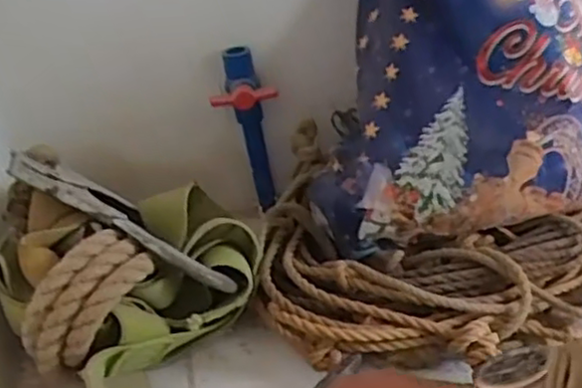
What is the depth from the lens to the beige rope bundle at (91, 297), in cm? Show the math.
Edge pixels: (127, 238), (33, 361)
Real size parallel to the image plane ≈ 11.7 cm
Size in the image = √((127 - 33)² + (361 - 238)²) = 155 px
Focal length ≈ 710 px
Depth = focal length × real size / size in the image = 710 × 11.7 / 155 = 53.6 cm
